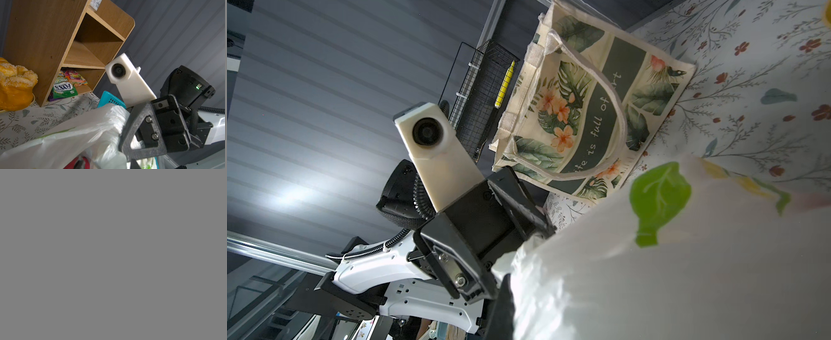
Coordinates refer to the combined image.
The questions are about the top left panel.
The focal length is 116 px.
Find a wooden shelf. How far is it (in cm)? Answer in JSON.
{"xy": [41, 41], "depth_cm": 34.4}
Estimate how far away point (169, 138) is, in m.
0.149
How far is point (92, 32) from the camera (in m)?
0.596
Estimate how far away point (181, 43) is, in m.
0.544
